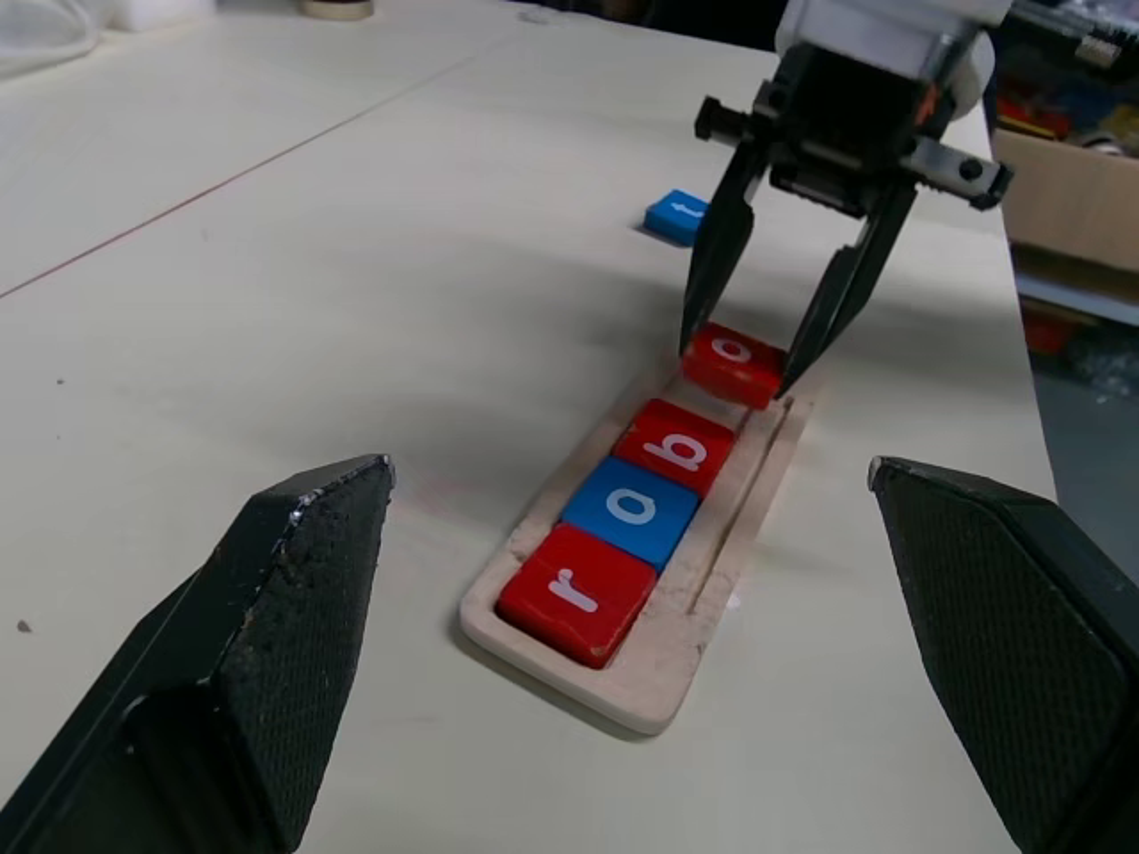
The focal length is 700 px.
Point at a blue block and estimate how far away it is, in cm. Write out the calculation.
Pixel: (627, 506)
Edge pixels: (585, 482), (680, 535)
Apparent size = √((680 - 585)² + (535 - 482)²) = 109 px
True size ≈ 3.1 cm
Depth = focal length × true size / apparent size = 700 × 3.1 / 109 = 19.9 cm
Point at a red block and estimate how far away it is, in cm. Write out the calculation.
Pixel: (575, 596)
Edge pixels: (526, 564), (631, 623)
Apparent size = √((631 - 526)² + (623 - 564)²) = 120 px
True size ≈ 3.1 cm
Depth = focal length × true size / apparent size = 700 × 3.1 / 120 = 18.1 cm
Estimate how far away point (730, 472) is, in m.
0.221
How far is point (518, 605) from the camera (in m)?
0.172
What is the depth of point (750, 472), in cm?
22.3
